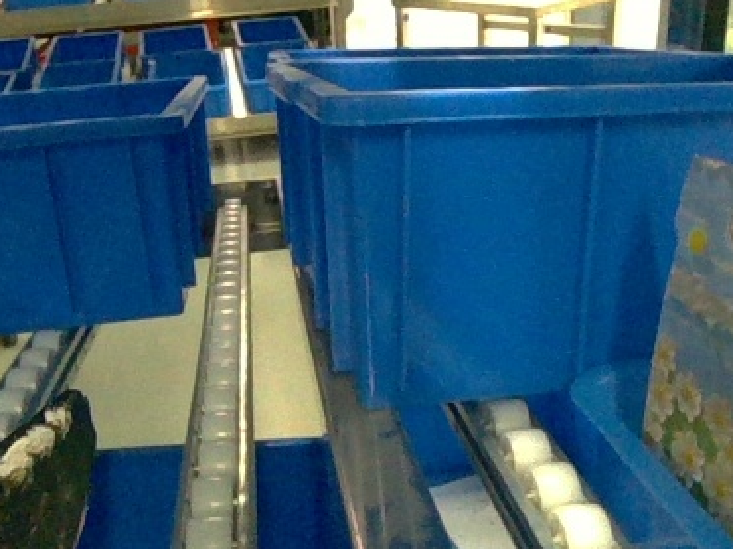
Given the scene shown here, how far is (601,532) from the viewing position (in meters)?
0.360

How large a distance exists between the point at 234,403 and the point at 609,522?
251 mm

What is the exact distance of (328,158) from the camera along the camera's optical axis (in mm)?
409

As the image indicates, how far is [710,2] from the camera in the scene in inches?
33.60

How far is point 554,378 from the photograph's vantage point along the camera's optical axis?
447 mm

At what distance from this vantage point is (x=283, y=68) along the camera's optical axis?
1.937 feet

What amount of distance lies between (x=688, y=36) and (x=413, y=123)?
0.634m

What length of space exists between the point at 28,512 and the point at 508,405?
0.403 metres

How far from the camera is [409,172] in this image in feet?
1.275

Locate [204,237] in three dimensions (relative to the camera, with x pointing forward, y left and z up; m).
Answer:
(0.928, 0.187, 0.043)

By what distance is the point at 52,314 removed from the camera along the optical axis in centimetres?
64.8

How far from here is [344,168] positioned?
394mm

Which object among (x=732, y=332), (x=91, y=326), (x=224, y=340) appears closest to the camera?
(x=732, y=332)

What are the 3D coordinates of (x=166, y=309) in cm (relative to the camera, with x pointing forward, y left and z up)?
(66.6, 16.5, -2.8)

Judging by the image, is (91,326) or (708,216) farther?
(91,326)

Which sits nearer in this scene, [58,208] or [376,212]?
[376,212]

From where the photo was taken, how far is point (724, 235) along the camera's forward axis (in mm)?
333

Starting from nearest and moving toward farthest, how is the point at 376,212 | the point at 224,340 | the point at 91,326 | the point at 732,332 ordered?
the point at 732,332 → the point at 376,212 → the point at 224,340 → the point at 91,326

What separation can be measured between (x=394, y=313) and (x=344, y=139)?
94 millimetres

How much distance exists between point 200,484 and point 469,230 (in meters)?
0.196

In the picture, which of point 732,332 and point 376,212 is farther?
point 376,212

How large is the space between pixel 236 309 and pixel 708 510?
429 millimetres

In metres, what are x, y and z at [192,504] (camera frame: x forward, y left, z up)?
(0.415, 0.089, -0.118)
